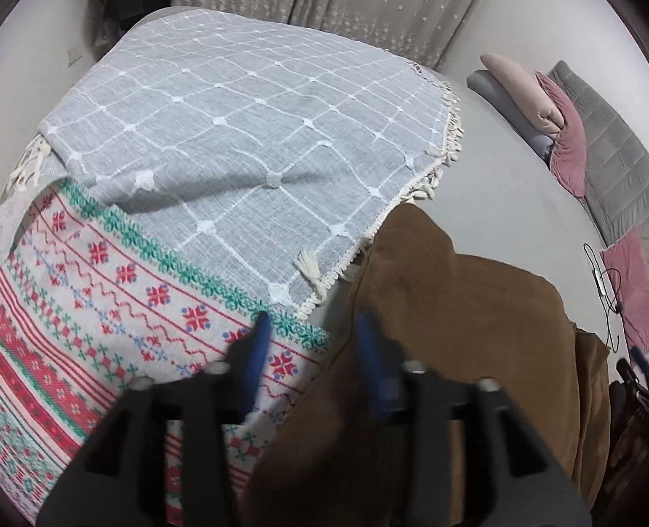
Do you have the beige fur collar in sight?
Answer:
No
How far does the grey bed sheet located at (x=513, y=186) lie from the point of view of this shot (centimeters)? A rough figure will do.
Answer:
42 centimetres
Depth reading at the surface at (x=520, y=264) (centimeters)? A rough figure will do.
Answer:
28 centimetres
